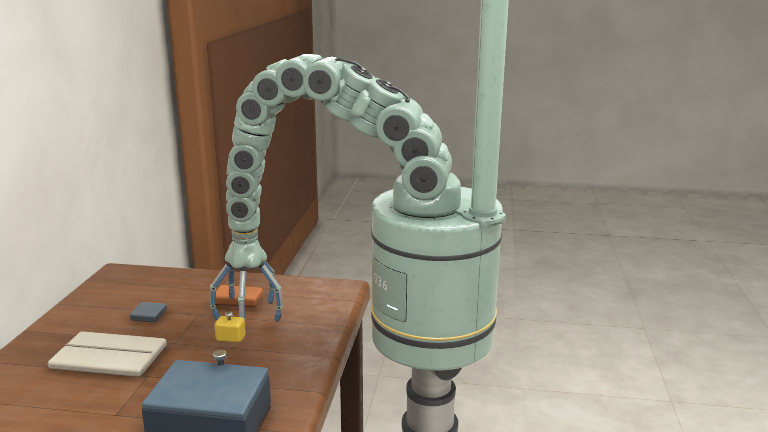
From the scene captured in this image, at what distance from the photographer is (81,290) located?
1952 millimetres

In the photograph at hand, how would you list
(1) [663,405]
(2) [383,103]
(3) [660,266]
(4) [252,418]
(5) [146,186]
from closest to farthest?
1. (4) [252,418]
2. (2) [383,103]
3. (5) [146,186]
4. (1) [663,405]
5. (3) [660,266]

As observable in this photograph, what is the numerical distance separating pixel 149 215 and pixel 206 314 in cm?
92.2

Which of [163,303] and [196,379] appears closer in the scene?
[196,379]

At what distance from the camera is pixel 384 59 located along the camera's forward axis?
535.2cm

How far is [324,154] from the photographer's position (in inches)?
211.39

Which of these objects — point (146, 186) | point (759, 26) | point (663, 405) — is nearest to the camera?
point (146, 186)

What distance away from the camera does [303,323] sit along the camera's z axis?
1787 mm

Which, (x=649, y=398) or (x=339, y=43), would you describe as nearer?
(x=649, y=398)

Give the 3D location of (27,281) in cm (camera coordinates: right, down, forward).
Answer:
(-96.0, 17.6, 193.4)

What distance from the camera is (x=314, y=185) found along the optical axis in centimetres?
457.3

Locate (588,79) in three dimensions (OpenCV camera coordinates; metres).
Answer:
(1.475, -0.985, 5.183)

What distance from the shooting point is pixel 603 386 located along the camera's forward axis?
301.5 cm

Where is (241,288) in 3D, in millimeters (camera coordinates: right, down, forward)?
(-332, 169, 1674)

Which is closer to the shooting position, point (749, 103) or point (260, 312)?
point (260, 312)

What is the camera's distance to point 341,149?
5.65 meters

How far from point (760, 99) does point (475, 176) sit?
14.432 ft

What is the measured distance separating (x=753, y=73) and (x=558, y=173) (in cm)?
148.7

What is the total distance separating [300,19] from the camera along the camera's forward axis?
402.3cm

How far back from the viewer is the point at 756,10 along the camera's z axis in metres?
4.86

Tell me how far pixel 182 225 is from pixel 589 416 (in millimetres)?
1790

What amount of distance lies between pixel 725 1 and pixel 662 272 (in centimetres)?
208.3

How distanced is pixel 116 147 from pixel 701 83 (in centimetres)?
420.1
